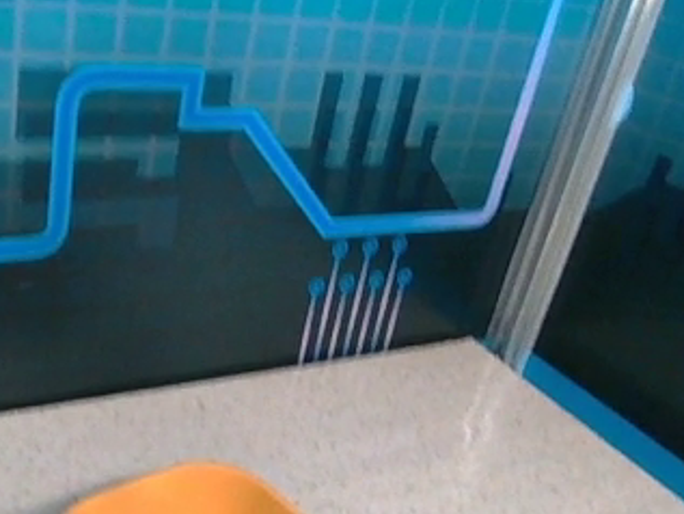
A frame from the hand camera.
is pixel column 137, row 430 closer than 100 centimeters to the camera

yes

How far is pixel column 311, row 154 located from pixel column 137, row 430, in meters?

Estimated: 0.284 meters.

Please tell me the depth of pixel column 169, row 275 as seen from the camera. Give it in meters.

It's 0.716 meters away.

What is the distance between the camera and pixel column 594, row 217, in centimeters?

About 93.3 centimeters.

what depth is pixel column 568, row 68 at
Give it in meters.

Depth: 0.882 meters.

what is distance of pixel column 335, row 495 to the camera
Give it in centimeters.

About 68.2 centimeters.

